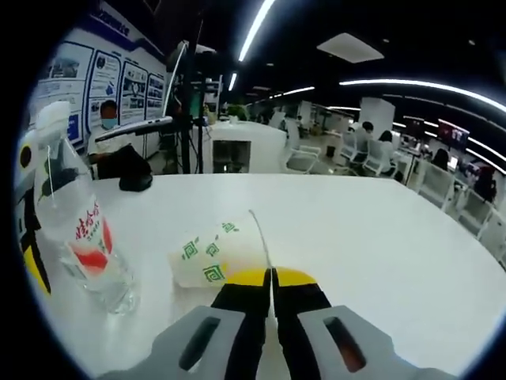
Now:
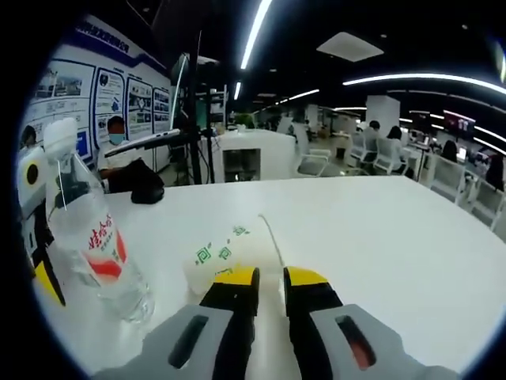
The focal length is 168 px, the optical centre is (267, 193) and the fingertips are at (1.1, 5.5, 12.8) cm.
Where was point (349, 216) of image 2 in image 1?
[335, 216]
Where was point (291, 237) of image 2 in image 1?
[277, 234]
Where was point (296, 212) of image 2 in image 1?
[282, 209]
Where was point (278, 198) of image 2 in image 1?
[265, 193]
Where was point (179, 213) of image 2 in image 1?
[166, 203]
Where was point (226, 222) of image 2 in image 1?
[213, 216]
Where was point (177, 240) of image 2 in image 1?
[163, 231]
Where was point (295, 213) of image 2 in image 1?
[281, 210]
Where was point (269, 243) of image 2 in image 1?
[258, 241]
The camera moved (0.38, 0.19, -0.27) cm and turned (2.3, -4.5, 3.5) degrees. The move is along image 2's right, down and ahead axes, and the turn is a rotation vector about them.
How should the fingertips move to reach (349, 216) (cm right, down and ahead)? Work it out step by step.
In image 1: (335, 216)
Lens distortion: small
Without the rotation = (335, 216) rotated by (-2.3, 4.5, -3.5) degrees = (353, 219)
Parallax in x = 353 - 349 = 4 px, too small to triangulate
Estimated depth ≈ 28.5 cm
Right of the camera ≈ 15.2 cm
Down from the camera ≈ 4.2 cm
Offset = (right, down, depth) - fingertips = (15.2, 4.2, 28.5) - (1.1, 5.5, 12.8) = (14.1, -1.3, 15.7) cm
Between the fingers? no
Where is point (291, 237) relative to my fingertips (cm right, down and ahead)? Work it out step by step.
In image 1: (277, 234)
Lens distortion: small
Without the rotation = (277, 234) rotated by (-2.3, 4.5, -3.5) degrees = (293, 240)
Parallax in y = 240 - 237 = 3 px, too small to triangulate
Estimated depth ≈ 23.5 cm
Right of the camera = (x - centre x) * depth / focal length = (291 - 267) * 23.5 / 168 = 3.4 cm
Down from the camera = (y - centre y) * depth / focal length = (237 - 193) * 23.5 / 168 = 6.2 cm
Offset = (right, down, depth) - fingertips = (3.4, 6.2, 23.5) - (1.1, 5.5, 12.8) = (2.3, 0.7, 10.7) cm
Between the fingers? no
